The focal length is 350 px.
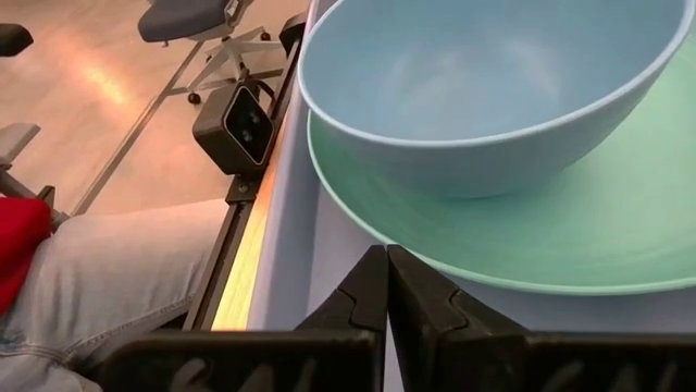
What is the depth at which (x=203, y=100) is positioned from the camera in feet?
6.693

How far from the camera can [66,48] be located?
132.51 inches

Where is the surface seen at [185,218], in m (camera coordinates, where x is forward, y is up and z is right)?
(0.603, -0.033, -0.282)

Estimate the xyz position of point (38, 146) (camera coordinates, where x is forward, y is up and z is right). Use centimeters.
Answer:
(233.5, 35.2, -208.4)

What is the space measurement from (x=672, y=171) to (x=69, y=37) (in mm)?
4794

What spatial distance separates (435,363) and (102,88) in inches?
127.99

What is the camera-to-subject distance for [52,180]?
2023mm

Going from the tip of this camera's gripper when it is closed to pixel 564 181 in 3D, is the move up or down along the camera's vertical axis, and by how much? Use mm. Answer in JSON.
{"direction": "up", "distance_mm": 27}

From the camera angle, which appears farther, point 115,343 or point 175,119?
point 175,119

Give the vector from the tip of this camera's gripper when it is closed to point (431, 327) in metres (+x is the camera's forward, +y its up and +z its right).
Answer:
(-0.046, -0.004, 0.004)

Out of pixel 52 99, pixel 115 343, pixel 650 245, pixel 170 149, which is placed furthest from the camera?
pixel 52 99

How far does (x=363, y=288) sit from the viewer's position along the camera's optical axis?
2.95 inches

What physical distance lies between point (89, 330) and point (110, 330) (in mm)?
28

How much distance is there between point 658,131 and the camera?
0.586 feet

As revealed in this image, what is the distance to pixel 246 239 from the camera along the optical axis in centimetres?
22.3

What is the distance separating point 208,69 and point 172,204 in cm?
103.0

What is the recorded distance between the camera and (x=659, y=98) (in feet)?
0.626

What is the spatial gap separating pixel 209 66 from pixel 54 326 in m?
1.971

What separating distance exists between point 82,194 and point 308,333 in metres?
2.282

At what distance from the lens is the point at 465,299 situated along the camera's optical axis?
0.228ft

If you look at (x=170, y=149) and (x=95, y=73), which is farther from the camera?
(x=95, y=73)

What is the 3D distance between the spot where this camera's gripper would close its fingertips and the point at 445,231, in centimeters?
8.0

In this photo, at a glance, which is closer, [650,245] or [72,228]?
[650,245]

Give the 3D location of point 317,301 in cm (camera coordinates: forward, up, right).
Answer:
(18.3, -5.3, -1.7)

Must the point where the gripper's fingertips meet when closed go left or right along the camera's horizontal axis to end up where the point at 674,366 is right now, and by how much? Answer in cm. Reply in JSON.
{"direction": "right", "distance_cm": 2.2}

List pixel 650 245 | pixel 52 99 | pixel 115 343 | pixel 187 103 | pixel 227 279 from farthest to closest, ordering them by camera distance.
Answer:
pixel 52 99 → pixel 187 103 → pixel 115 343 → pixel 227 279 → pixel 650 245

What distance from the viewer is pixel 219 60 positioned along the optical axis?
2155mm
